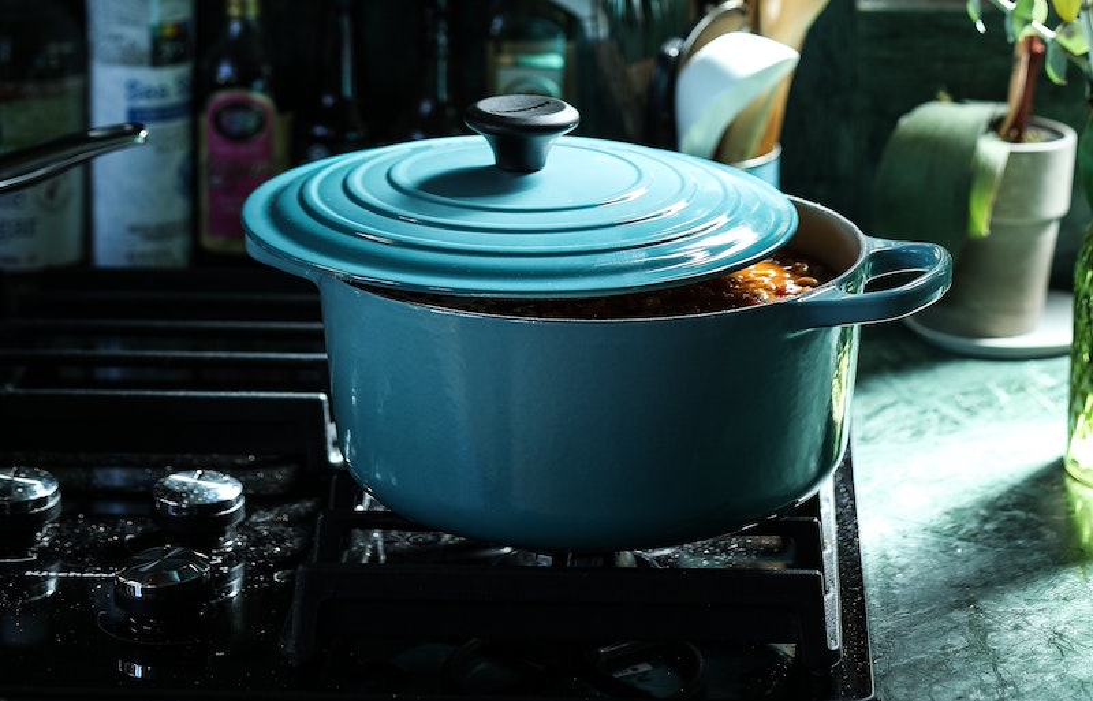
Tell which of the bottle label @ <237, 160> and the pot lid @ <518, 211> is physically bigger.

the pot lid

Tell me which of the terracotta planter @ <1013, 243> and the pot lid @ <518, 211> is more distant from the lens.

the terracotta planter

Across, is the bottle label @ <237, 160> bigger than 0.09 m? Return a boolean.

false

